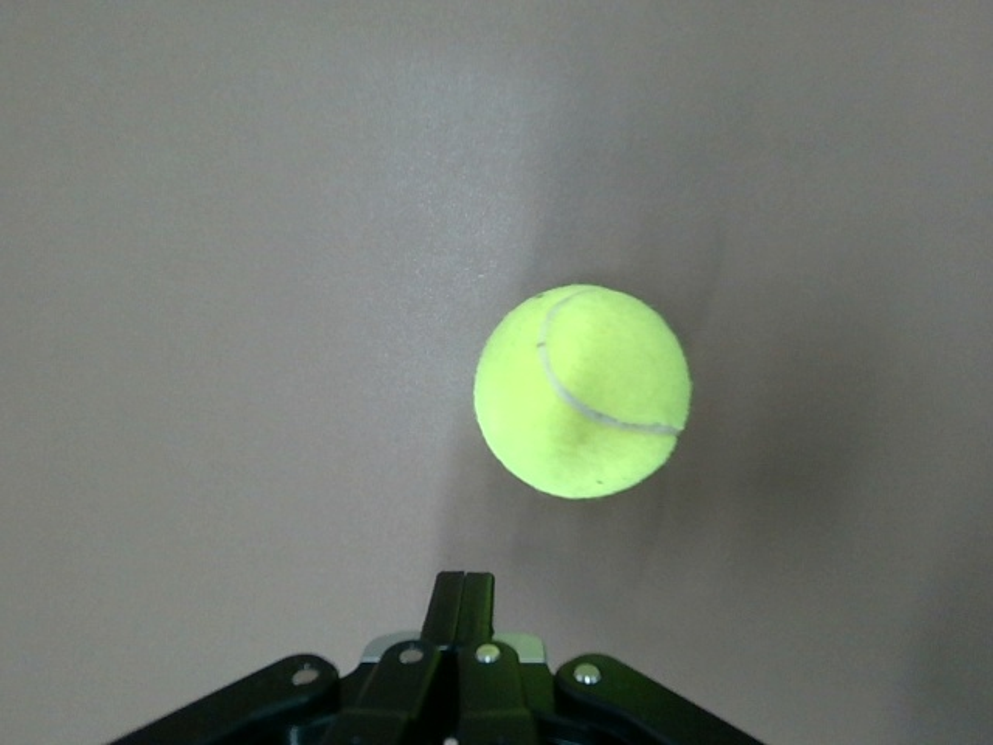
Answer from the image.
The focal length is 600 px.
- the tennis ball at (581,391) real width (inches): 2.5
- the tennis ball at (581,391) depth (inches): 6.4
